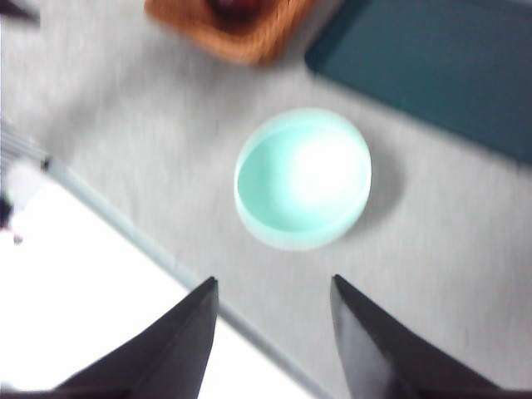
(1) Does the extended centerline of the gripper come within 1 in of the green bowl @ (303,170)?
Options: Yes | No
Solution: No
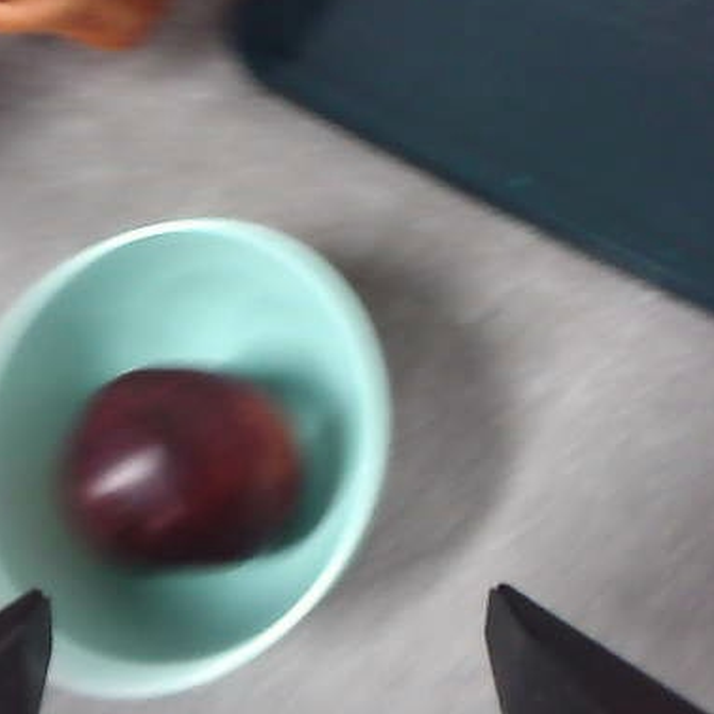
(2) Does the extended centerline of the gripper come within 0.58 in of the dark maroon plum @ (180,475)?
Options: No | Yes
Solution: No
